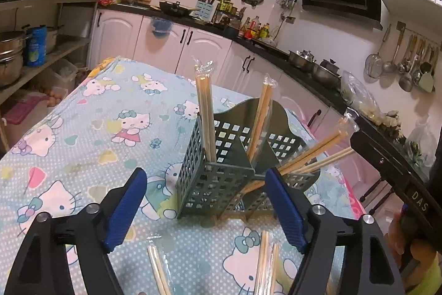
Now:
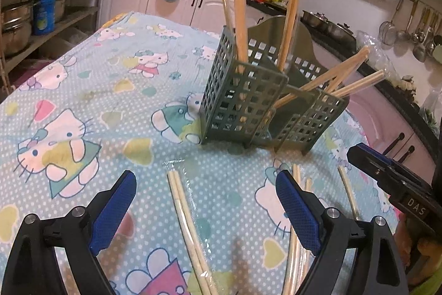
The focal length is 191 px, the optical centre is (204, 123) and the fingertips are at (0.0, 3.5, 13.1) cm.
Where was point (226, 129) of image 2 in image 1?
[199, 207]
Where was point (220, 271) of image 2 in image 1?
out of view
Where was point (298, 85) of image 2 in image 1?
[268, 167]
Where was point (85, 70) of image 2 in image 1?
[71, 134]
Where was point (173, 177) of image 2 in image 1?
[152, 251]
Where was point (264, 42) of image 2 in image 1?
[238, 124]
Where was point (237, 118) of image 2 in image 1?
[208, 200]
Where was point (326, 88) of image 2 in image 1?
[295, 169]
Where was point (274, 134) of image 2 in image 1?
[246, 205]
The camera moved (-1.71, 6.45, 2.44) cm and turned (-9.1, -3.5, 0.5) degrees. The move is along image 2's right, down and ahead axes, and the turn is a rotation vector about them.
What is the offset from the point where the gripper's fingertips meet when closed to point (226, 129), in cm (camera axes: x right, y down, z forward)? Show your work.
In image 1: (199, 207)
Lens distortion: too large to triangulate
Depth by eye: about 22.2 cm
Right of the camera = (x - centre x) * depth / focal length = (226 - 204) * 22.2 / 191 = 2.6 cm
Down from the camera = (y - centre y) * depth / focal length = (129 - 123) * 22.2 / 191 = 0.7 cm
Offset = (right, down, depth) - fingertips = (2.6, 0.7, 22.2) - (0.0, 3.5, 13.1) = (2.6, -2.8, 9.1) cm
Between the fingers? no
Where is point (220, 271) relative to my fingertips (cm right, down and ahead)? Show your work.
In image 1: out of view, so can't triangulate
Depth by eye: about 12.1 cm
Right of the camera: about 1.3 cm
Down from the camera: about 12.1 cm
Offset = (right, down, depth) - fingertips = (1.3, 12.1, 12.1) - (0.0, 3.5, 13.1) = (1.3, 8.6, -1.0) cm
Between the fingers? no
